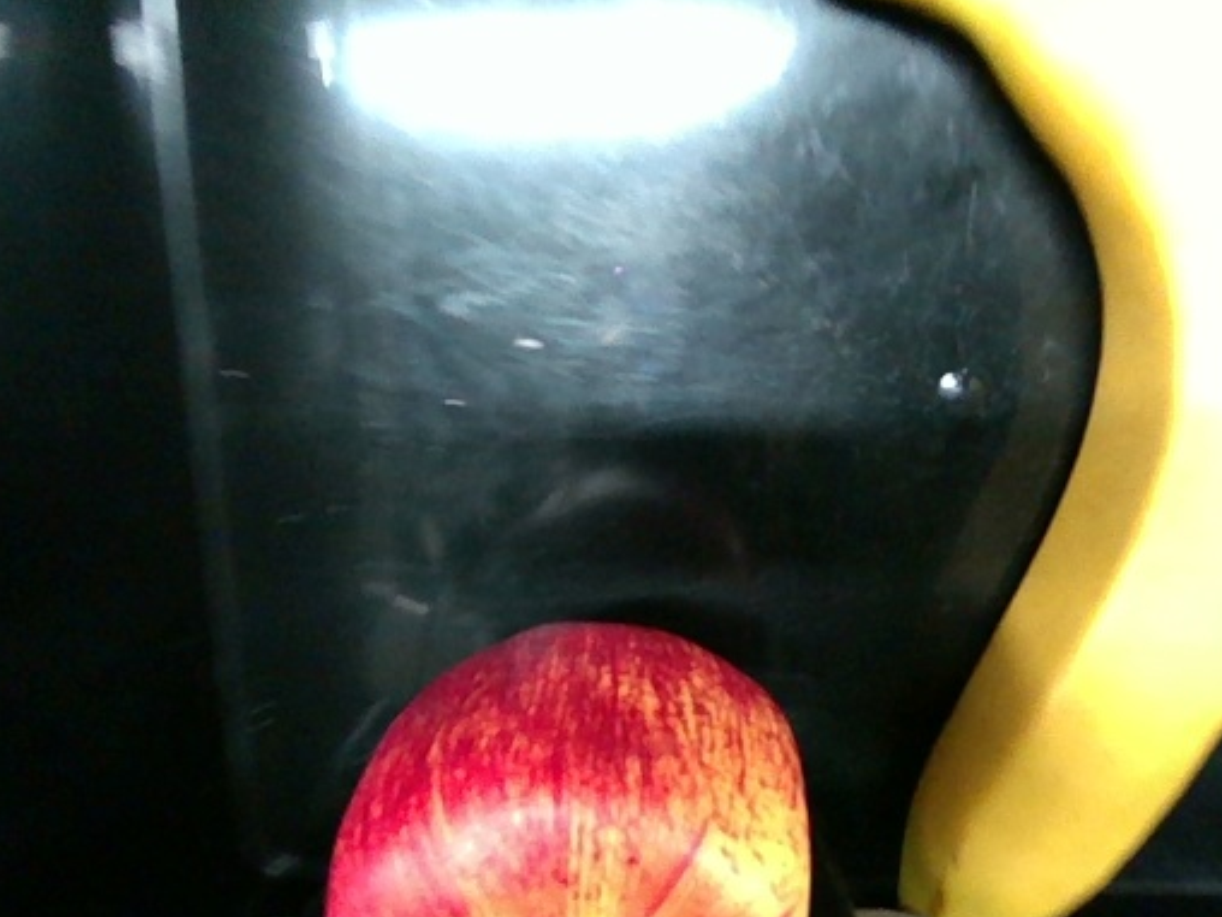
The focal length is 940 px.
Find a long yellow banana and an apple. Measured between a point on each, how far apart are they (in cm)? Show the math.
Long yellow banana: at (1165, 54), depth ≈ 13.7 cm
Apple: at (566, 894), depth ≈ 10.5 cm
Offset across the image ≈ 14.0 cm
Depth offset = 13.7 − 10.5 = 3.2 cm
Total distance = √(offset across the image² + depth offset²) = √(14.0² + 3.2²) = 14.4 cm
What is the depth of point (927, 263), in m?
0.175
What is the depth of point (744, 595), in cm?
19.3
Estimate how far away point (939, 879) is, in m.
0.179
